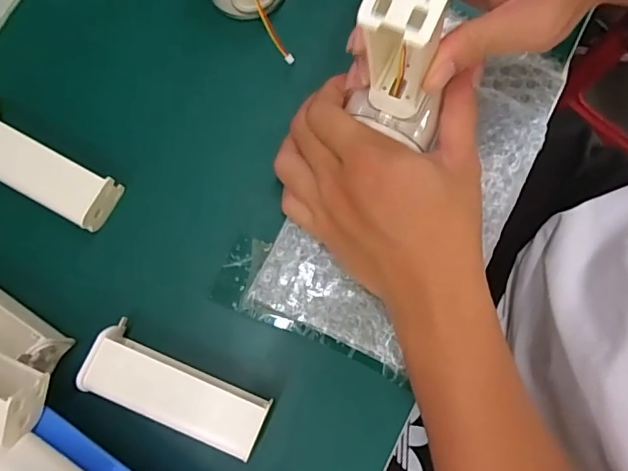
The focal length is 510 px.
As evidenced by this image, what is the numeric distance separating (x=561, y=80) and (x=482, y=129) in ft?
0.221

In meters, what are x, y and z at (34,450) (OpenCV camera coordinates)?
(-0.140, 0.108, 0.256)

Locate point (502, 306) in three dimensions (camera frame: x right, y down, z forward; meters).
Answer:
(0.160, 0.060, 0.430)

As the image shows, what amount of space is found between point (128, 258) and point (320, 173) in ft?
0.493

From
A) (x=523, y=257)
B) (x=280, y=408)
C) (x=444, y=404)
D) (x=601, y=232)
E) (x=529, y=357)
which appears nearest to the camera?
(x=444, y=404)

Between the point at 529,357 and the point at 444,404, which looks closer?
the point at 444,404

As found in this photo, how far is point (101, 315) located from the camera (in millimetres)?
314

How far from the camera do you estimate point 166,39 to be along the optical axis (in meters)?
0.369

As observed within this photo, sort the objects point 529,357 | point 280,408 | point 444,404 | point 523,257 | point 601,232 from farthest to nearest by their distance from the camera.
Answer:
point 523,257 > point 529,357 > point 601,232 > point 280,408 > point 444,404

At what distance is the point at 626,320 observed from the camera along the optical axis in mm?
289

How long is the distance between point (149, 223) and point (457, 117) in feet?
0.703

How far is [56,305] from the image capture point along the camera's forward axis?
31.2 centimetres

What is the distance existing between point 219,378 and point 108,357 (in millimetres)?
64

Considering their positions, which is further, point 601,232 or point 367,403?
point 601,232

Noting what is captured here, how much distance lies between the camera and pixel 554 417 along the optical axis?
13.86 inches

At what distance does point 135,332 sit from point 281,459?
11.5cm

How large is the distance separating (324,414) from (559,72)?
0.866 feet

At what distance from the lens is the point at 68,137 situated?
0.360m

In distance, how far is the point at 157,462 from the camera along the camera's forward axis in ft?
0.903

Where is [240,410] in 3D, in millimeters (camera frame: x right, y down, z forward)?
(-40, 95, 277)

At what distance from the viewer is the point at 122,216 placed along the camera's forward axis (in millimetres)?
354

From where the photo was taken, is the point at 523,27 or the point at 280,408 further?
the point at 280,408

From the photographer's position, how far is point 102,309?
0.316 metres
